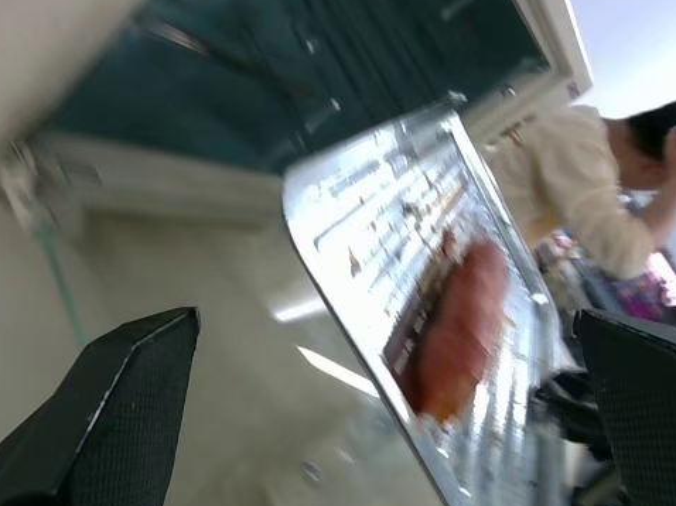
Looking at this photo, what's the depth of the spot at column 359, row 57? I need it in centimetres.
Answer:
41.0 centimetres
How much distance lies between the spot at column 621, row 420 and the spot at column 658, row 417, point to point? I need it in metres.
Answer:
0.010 metres
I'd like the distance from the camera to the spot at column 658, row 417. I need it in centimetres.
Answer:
7.5 centimetres
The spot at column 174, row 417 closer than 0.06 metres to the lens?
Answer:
no
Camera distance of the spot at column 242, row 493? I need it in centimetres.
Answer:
18.5 centimetres
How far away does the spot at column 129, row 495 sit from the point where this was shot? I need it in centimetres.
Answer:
6.9 centimetres
